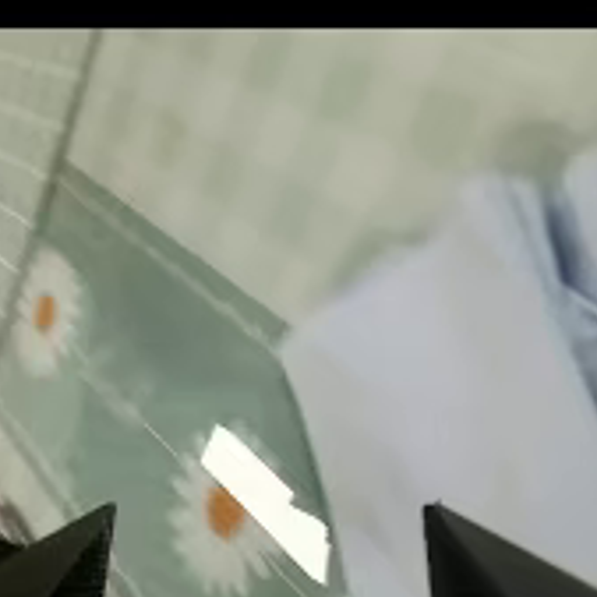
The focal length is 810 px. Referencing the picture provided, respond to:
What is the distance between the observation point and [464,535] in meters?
0.17

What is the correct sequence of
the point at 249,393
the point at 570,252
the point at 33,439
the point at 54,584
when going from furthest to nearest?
the point at 33,439 > the point at 249,393 > the point at 570,252 > the point at 54,584

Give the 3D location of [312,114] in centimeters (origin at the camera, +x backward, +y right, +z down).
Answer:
(-47.2, 0.8, -10.4)

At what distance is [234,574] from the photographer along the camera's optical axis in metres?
0.51

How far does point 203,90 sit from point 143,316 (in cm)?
17.0

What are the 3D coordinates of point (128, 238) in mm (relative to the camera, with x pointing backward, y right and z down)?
(-629, -132, -47)

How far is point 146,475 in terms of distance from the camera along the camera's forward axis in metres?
0.59

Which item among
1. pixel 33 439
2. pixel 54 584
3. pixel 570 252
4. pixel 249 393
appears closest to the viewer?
pixel 54 584

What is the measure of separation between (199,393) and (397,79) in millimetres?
245

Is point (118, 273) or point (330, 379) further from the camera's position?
point (118, 273)

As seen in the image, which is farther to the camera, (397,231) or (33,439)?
(33,439)

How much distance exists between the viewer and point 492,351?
1.221ft

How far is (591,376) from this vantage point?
33.9cm

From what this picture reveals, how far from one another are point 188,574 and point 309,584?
0.407ft

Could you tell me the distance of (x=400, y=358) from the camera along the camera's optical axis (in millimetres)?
413

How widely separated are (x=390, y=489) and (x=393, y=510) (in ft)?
0.04

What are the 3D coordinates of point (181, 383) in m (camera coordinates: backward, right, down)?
(-0.565, -0.082, 0.060)

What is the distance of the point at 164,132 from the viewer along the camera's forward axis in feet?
1.96

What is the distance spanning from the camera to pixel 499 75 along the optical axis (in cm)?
37.7

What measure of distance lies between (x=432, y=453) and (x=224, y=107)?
273 mm

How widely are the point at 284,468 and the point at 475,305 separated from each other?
167 millimetres

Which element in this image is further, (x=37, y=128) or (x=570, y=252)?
(x=37, y=128)

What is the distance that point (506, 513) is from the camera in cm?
36.3
